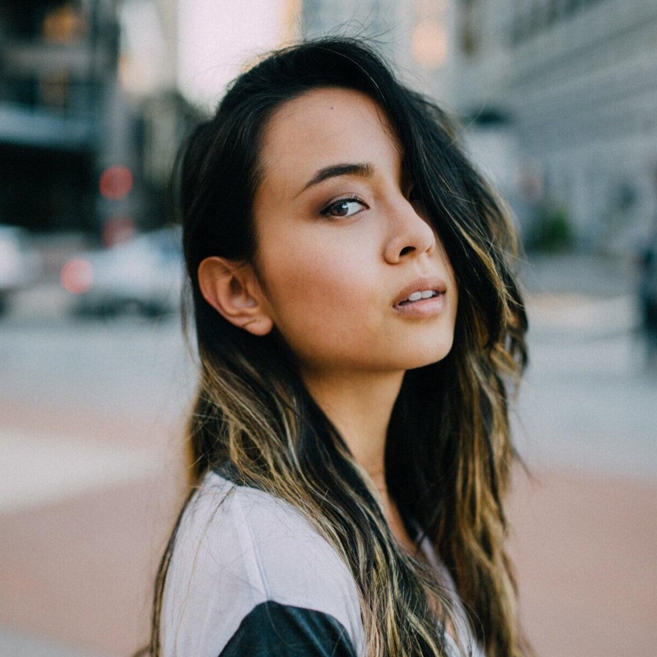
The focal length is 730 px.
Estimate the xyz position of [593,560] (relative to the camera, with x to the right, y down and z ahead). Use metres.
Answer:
(1.53, 1.34, 4.23)

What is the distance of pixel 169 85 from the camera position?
45.9m

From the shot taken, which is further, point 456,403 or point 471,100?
point 471,100

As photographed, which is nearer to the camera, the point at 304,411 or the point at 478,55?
the point at 304,411

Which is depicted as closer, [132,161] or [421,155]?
[421,155]

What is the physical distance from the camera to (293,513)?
113 centimetres

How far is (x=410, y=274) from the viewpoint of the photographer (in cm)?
137

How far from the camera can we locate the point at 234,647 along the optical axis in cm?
97

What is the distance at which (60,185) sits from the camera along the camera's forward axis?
33.3 metres

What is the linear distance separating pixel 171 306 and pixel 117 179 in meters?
11.5

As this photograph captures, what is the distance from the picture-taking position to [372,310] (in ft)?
4.46

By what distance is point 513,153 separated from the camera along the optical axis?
26.8m

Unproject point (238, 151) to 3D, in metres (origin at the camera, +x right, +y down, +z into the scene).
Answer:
(-0.17, -0.34, 1.40)

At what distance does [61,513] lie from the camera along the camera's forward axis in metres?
4.93

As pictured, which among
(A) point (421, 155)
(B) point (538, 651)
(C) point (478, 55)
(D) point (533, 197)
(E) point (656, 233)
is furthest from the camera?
(C) point (478, 55)

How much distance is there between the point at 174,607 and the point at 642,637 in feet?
9.99

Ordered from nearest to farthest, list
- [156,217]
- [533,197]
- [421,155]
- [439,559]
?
[421,155] < [439,559] < [533,197] < [156,217]

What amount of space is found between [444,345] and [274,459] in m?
0.41

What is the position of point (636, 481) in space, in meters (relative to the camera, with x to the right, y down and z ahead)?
(2.34, 1.16, 5.55)

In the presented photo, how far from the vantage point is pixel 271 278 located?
139cm

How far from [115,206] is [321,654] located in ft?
95.7

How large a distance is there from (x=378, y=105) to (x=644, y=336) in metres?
10.5

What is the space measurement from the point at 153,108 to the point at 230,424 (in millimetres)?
38429
